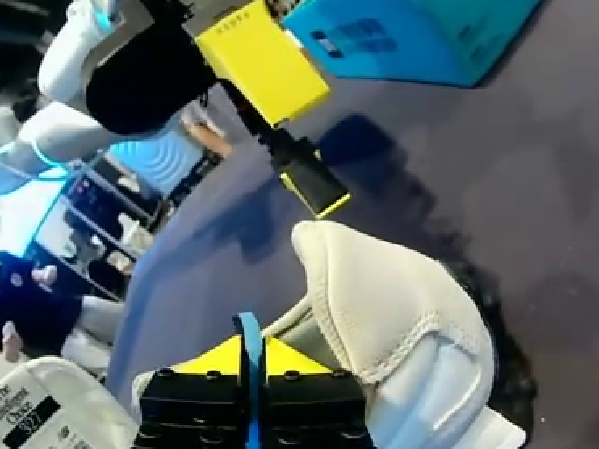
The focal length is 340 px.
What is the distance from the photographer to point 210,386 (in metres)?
0.079

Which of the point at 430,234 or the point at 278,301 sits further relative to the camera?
the point at 278,301

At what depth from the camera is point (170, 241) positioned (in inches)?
27.88

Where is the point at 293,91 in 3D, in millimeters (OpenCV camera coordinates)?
(-1, -40, 97)

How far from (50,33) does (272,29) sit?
23.439ft

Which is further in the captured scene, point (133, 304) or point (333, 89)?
point (133, 304)

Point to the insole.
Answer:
(251,336)

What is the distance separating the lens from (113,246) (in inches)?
136.68

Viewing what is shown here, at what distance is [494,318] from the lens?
14.9 cm

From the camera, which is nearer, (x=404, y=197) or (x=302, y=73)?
(x=302, y=73)

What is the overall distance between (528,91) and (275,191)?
12.88 inches

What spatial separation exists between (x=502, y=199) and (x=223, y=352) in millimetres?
184

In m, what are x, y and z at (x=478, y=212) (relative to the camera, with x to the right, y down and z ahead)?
(0.115, -0.007, 0.196)

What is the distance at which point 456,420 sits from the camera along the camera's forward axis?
0.088m

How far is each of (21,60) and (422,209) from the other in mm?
7129

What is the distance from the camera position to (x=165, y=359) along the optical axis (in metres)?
0.372

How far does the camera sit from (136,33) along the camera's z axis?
14.8 centimetres

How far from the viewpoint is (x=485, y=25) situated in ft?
0.787
